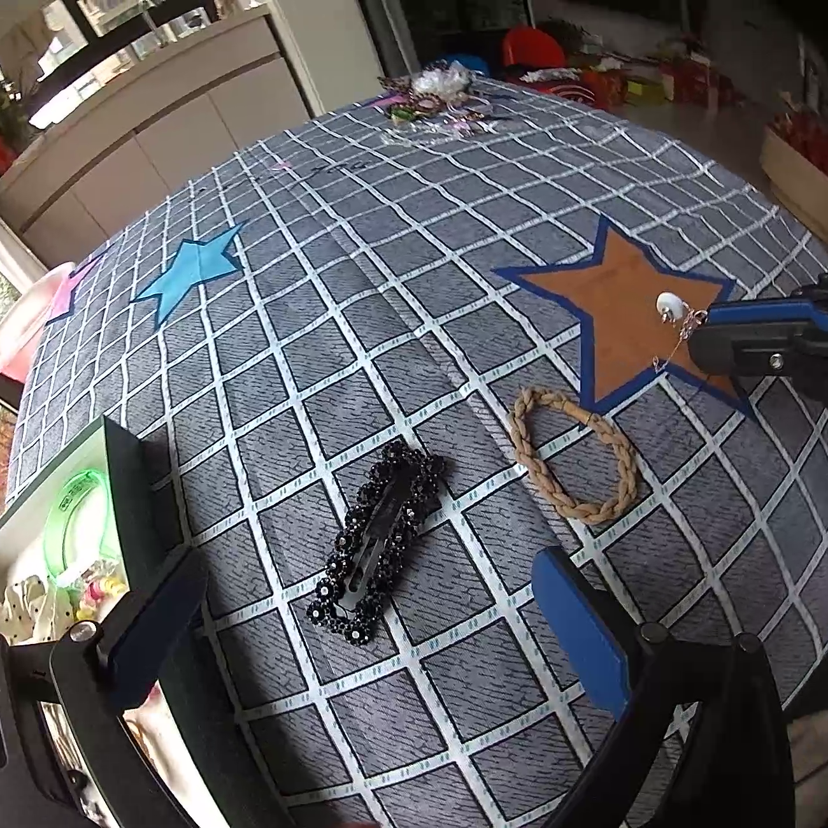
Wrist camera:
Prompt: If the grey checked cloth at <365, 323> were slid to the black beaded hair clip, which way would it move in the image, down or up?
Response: Down

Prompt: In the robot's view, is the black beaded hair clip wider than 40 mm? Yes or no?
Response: No

